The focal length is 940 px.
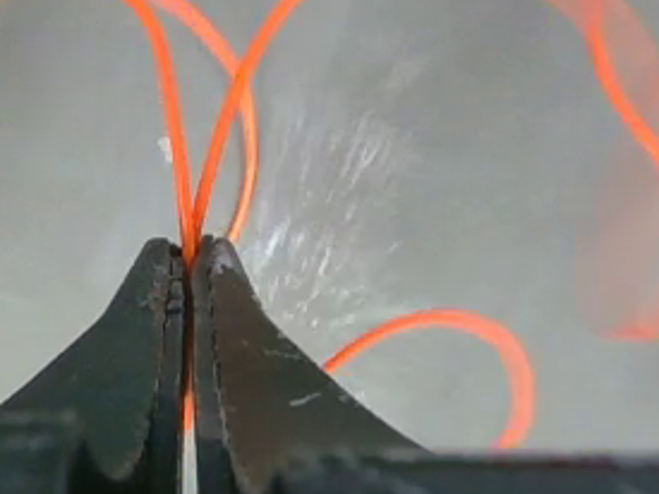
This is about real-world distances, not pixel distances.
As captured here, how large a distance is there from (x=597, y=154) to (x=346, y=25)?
0.274 ft

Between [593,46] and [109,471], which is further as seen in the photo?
[593,46]

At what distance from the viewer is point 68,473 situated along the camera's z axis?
40 millimetres

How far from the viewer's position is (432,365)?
0.28 meters

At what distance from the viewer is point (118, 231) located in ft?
0.79

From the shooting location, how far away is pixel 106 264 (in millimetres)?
243

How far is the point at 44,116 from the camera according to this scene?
226mm

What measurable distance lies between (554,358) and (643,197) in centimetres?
5.3

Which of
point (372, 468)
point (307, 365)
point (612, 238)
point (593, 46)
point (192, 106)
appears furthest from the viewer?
point (612, 238)

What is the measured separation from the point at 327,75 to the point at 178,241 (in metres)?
0.06

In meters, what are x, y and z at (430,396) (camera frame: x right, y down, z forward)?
(0.028, 0.043, 0.285)

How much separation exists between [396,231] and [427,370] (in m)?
0.04

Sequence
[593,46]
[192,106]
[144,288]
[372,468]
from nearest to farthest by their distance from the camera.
[372,468] → [144,288] → [192,106] → [593,46]

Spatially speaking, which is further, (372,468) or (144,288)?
(144,288)

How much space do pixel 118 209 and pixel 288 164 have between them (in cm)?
4.6

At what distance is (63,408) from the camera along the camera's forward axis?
82mm

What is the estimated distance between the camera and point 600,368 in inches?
11.75

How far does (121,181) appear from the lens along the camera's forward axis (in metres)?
0.24

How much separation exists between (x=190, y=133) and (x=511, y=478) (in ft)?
0.69

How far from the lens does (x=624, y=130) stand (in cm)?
27.5

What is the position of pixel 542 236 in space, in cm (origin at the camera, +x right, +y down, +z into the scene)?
(5.9, -0.4, 27.8)

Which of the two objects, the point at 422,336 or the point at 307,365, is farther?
the point at 422,336

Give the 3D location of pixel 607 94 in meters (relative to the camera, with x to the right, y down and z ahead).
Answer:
(0.076, -0.043, 0.270)
